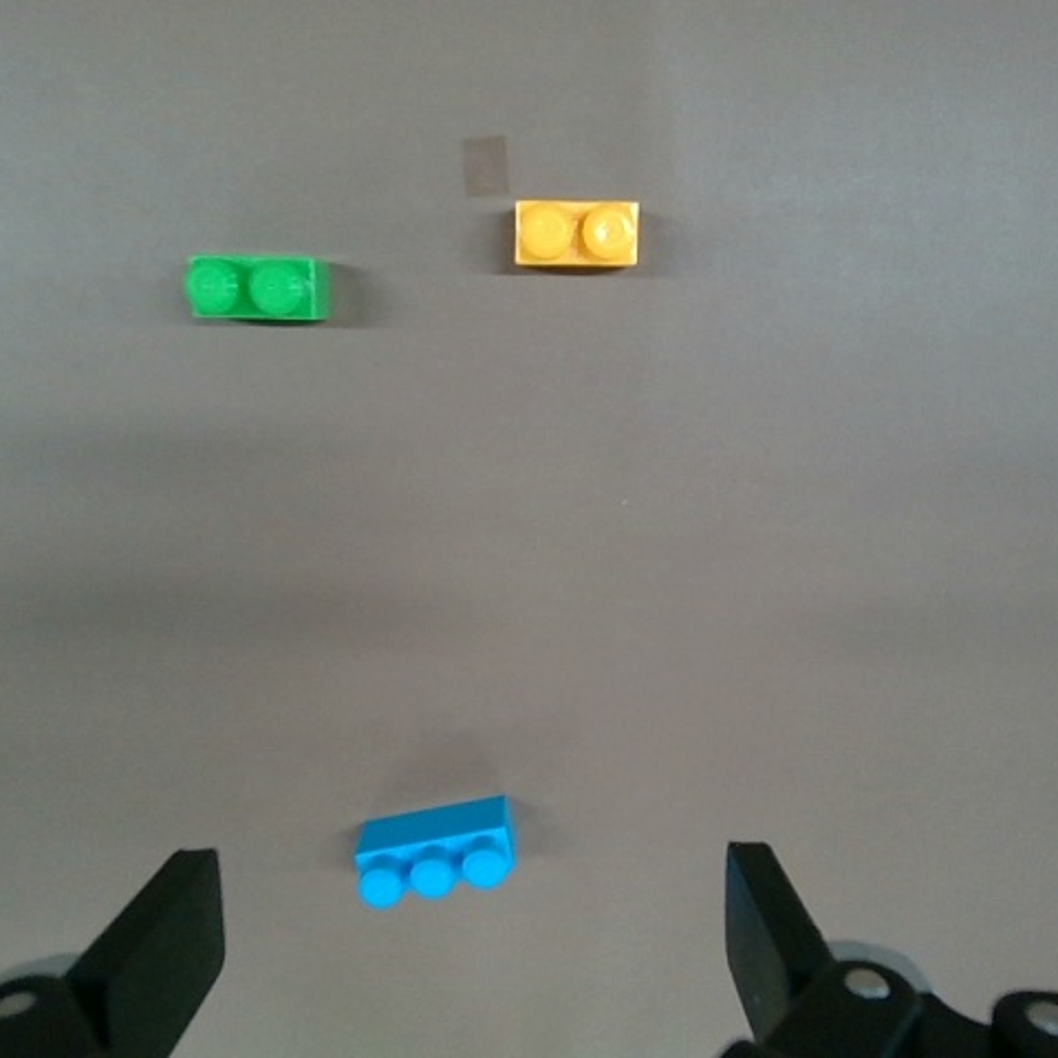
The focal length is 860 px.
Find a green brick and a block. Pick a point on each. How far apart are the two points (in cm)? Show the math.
Green brick: at (228, 287), depth ≈ 42.4 cm
Block: at (424, 849), depth ≈ 52.3 cm
Offset in the image plane ≈ 32.7 cm
Depth offset = 52.3 − 42.4 = 9.9 cm
Total distance = √(offset in the image plane² + depth offset²) = √(32.7² + 9.9²) = 34.2 cm
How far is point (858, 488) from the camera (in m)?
0.51
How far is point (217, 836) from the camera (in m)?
0.56
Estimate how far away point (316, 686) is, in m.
0.53
